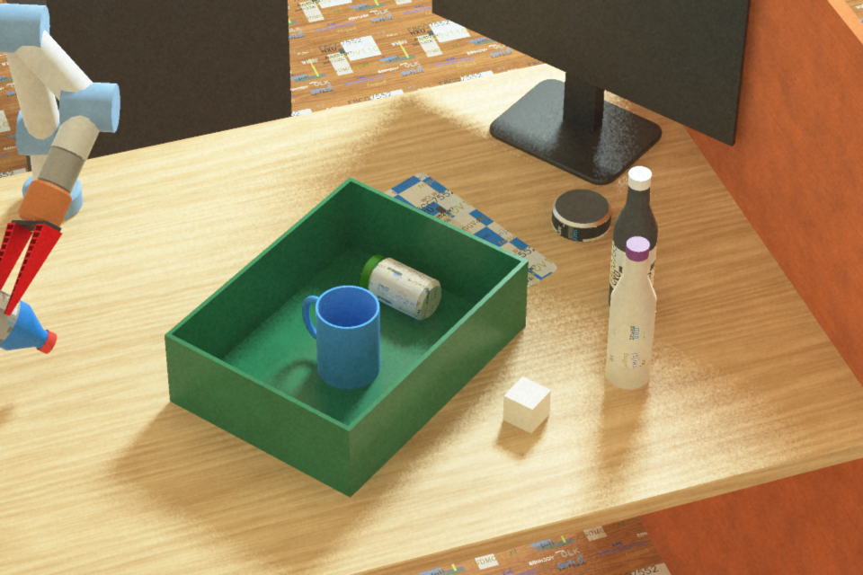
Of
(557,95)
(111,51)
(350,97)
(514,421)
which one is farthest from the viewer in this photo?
(350,97)

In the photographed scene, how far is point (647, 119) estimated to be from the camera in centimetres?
387.9

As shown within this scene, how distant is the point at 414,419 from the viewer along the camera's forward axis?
337.4cm

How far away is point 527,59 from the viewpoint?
18.006 ft

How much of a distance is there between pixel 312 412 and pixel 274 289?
0.330m

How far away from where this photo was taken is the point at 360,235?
3647mm

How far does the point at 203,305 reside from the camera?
11.155 ft

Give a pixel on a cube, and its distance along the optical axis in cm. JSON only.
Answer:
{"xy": [527, 404], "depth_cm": 337.3}

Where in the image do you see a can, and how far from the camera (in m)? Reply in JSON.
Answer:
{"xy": [582, 216], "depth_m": 3.673}

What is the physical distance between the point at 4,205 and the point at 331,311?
57.6 cm

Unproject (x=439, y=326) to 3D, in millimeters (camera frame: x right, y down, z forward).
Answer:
(10, 54, 3545)

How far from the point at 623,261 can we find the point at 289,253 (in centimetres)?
45.4

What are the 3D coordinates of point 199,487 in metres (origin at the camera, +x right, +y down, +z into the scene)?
(-0.298, 0.257, 3.319)

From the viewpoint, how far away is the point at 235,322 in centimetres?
348.4

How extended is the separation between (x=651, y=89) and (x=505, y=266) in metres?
0.399

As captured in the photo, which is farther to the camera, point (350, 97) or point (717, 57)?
point (350, 97)

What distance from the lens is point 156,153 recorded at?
3827 mm

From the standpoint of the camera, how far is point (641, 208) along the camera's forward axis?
3.456m

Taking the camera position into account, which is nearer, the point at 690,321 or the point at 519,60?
the point at 690,321
